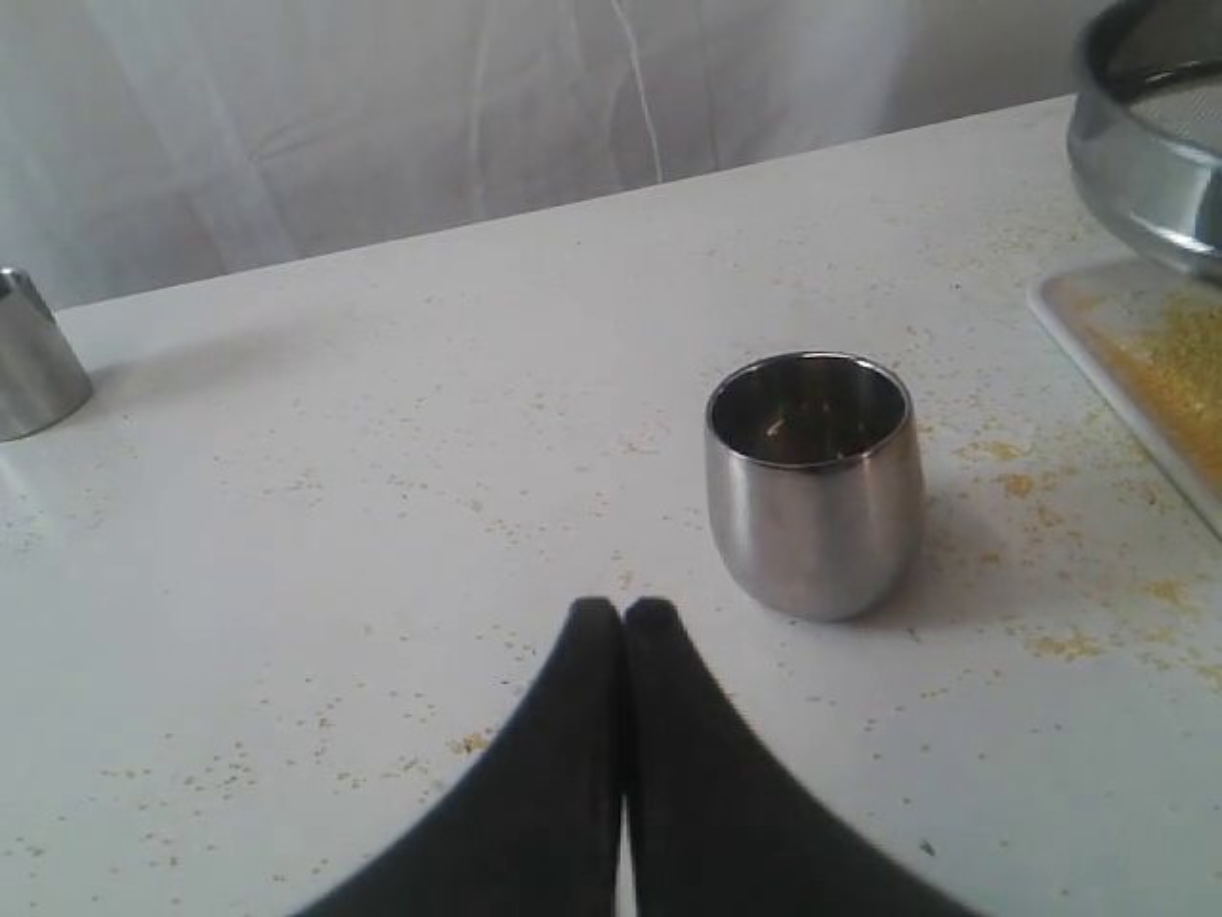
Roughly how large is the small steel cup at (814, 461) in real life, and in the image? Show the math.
True size: about 9.1 cm
Edges: (814, 352), (814, 619)
Size in pixels = 619 - 352 = 267 px
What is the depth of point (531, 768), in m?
0.078
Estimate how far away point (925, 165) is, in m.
0.648
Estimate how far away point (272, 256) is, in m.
0.790
